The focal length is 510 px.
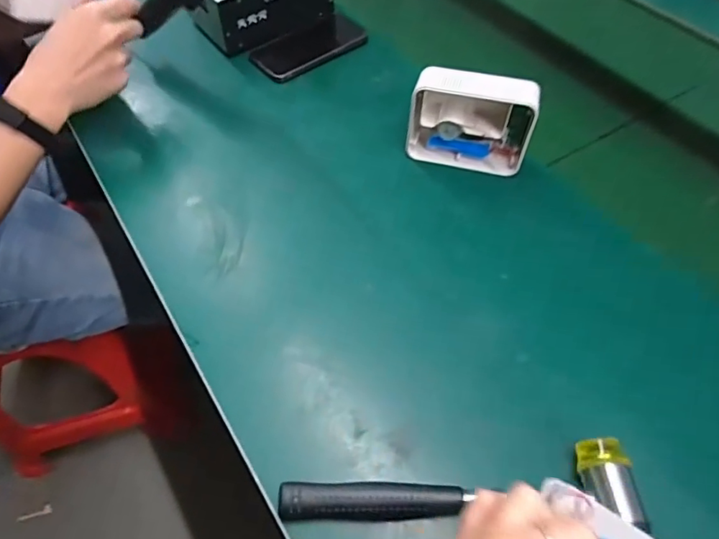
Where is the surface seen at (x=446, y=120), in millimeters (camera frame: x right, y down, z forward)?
(93, -161, 558)

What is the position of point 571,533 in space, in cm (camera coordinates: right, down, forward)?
(9.4, 11.7, 23.4)

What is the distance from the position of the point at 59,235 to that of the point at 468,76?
601 mm

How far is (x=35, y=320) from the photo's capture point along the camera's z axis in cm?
68.7

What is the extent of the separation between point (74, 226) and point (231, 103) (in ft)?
1.003

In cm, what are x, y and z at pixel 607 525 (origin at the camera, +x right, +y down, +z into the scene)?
(14.6, 15.2, 31.2)

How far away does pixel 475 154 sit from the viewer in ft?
1.943

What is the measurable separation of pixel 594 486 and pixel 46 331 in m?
0.701

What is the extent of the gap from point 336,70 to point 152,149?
0.910 feet

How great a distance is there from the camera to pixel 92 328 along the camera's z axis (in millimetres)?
735

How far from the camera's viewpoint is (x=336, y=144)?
732 millimetres

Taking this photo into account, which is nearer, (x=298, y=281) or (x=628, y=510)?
(x=628, y=510)

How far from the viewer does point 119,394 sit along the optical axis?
99.0cm

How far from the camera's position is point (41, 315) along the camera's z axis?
0.686m

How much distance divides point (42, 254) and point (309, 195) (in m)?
0.386

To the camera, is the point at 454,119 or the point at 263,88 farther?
the point at 263,88

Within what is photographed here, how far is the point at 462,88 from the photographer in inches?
20.94

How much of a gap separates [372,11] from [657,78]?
656 mm

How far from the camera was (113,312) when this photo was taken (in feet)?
2.421

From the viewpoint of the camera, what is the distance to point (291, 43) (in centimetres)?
76.0

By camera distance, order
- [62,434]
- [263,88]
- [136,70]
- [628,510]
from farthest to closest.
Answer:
[62,434] → [263,88] → [136,70] → [628,510]

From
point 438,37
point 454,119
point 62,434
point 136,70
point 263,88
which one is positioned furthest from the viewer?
point 438,37

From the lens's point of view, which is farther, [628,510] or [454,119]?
[454,119]
